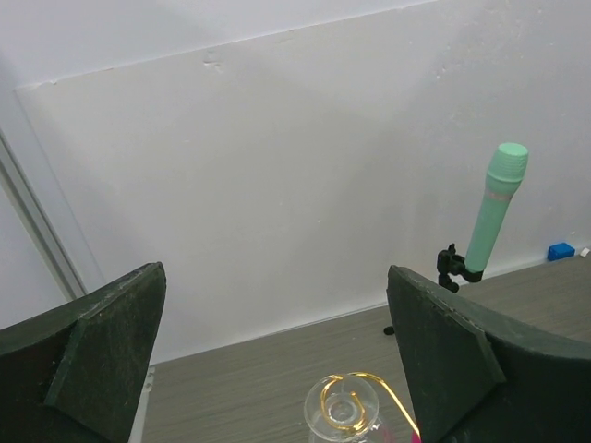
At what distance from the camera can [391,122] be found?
0.735 meters

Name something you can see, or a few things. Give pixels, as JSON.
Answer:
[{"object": "hanging clear wine glass", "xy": [343, 405]}]

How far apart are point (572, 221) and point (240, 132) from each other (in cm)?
77.1

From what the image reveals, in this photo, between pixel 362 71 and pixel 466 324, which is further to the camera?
pixel 362 71

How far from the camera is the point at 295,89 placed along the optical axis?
0.676m

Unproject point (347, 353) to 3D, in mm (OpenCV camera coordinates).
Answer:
(102, 258, 786)

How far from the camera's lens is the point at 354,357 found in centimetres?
77.5

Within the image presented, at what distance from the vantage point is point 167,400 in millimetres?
760

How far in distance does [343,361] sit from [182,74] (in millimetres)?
591

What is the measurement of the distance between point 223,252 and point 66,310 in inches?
27.34

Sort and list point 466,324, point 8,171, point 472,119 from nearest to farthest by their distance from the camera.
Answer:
point 466,324
point 8,171
point 472,119

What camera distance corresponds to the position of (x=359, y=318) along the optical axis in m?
0.862

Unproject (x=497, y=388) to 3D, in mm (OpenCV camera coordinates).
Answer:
(38, 31, 75)

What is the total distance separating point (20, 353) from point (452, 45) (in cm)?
77.6

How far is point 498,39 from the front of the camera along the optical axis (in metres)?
0.705

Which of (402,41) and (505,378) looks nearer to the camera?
(505,378)

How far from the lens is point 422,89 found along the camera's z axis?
0.719 metres

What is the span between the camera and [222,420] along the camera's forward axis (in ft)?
2.301
